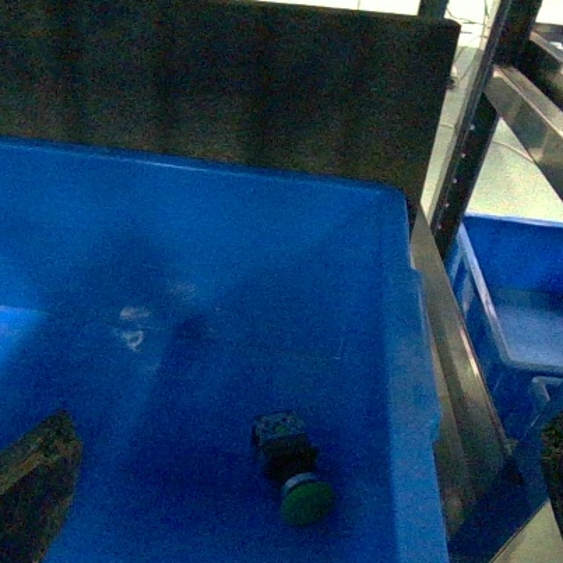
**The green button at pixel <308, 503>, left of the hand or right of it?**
Right.

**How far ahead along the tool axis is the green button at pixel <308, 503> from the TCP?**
Around 17.1 cm.

